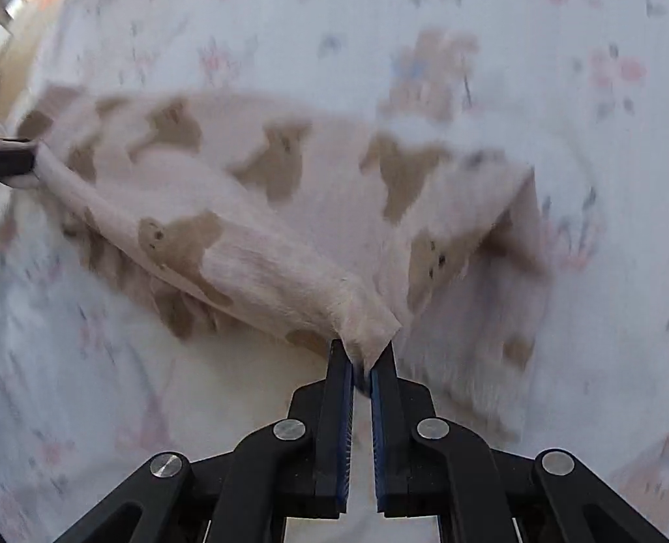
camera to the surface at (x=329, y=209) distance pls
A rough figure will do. 18 cm.
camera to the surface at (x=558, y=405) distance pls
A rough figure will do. 15 cm.
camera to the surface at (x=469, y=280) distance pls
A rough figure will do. 17 cm.
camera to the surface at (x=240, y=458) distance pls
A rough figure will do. 7 cm.
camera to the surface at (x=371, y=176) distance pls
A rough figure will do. 18 cm.
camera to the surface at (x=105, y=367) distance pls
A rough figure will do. 21 cm.
